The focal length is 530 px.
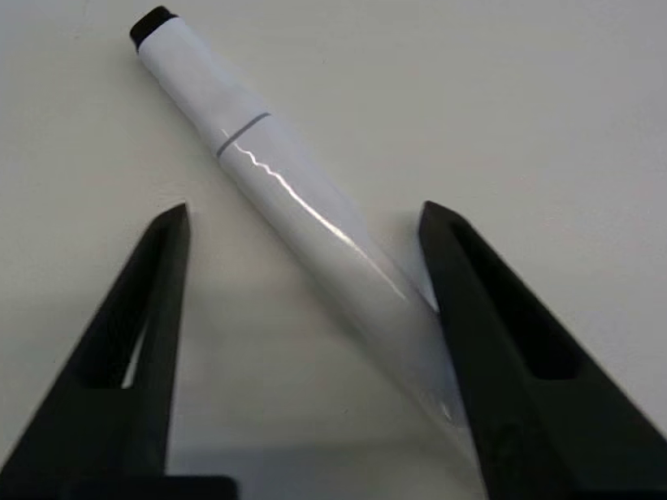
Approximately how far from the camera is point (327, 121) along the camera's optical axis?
0.129 metres

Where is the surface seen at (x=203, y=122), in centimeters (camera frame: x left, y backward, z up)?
(2.9, -11.4, 2.9)

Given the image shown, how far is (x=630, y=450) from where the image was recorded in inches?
2.97

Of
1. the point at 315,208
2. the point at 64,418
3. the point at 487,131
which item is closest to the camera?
the point at 64,418

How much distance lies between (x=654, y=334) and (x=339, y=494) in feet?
0.269

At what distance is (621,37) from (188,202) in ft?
0.386

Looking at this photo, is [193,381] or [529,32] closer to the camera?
[193,381]

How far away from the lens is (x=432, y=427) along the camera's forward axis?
122 millimetres

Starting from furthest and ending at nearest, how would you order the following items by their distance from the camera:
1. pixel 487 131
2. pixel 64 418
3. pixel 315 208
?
pixel 487 131 > pixel 315 208 > pixel 64 418

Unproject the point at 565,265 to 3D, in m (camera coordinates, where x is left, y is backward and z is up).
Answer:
(-0.054, -0.131, -0.004)

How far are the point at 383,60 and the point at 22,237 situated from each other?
3.87 inches

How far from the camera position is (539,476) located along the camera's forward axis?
0.257 feet

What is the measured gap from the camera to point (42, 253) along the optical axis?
0.116 m

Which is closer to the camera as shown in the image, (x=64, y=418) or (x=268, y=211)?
(x=64, y=418)

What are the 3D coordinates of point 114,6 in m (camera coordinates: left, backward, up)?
(0.056, -0.127, 0.062)

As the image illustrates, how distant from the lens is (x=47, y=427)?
0.071m

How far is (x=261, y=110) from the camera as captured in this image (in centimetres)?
11.6

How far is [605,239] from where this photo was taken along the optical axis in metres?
0.133

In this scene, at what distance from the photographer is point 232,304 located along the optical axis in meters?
0.120

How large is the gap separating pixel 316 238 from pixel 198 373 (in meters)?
0.041

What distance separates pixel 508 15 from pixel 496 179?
44mm

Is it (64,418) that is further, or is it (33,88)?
(33,88)

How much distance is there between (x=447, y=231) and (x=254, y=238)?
4.3cm
